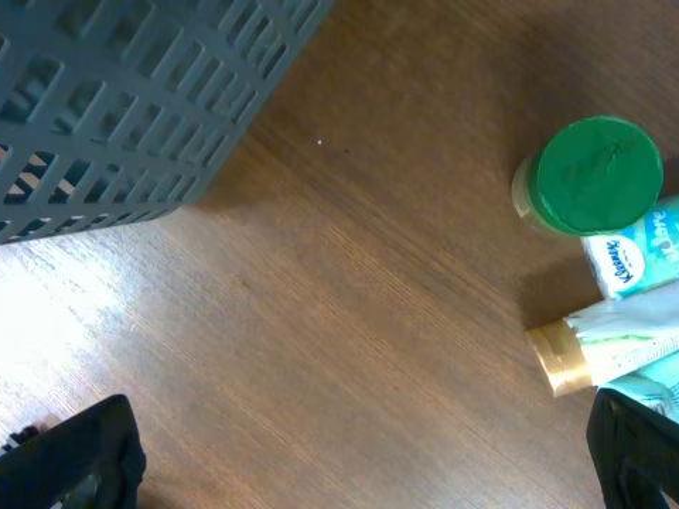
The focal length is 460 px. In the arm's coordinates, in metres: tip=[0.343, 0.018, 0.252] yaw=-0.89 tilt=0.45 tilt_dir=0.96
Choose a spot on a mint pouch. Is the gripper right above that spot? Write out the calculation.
Mint pouch: pixel (668, 248)
Where the gripper would land: (412, 293)
Error right in the image ≈ 0.168 m
Error up in the image ≈ 0.035 m
Image right, in the arm's axes = (cos(yaw), sin(yaw)) = (cos(-0.89), sin(-0.89)) = (0.629, -0.777)
Image up, in the arm's axes = (-sin(yaw), cos(yaw)) = (0.777, 0.629)
Move = error right * image right + error up * image up = 0.168 * (0.629, -0.777) + 0.035 * (0.777, 0.629) = (0.133, -0.109) m
New position = tip + move = (0.343, 0.018) + (0.133, -0.109) = (0.476, -0.091) m
Distance to move = sqrt(0.133^2 + (-0.109)^2) = 0.172 m
Lined up (within 0.02 m)? 0.172 >= 0.02, so no
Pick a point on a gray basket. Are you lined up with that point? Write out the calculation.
Gray basket: pixel (89, 98)
Where the gripper would land: (412, 293)
Error right in the image ≈ -0.123 m
Error up in the image ≈ 0.094 m
Image right, in the arm's axes = (cos(yaw), sin(yaw)) = (cos(-0.89), sin(-0.89)) = (0.629, -0.777)
Image up, in the arm's axes = (-sin(yaw), cos(yaw)) = (0.777, 0.629)
Move = error right * image right + error up * image up = -0.123 * (0.629, -0.777) + 0.094 * (0.777, 0.629) = (-0.004, 0.155) m
New position = tip + move = (0.343, 0.018) + (-0.004, 0.155) = (0.339, 0.173) m
Distance to move = sqrt((-0.004)^2 + 0.155^2) = 0.155 m
Lined up (within 0.02 m)? 0.155 >= 0.02, so no
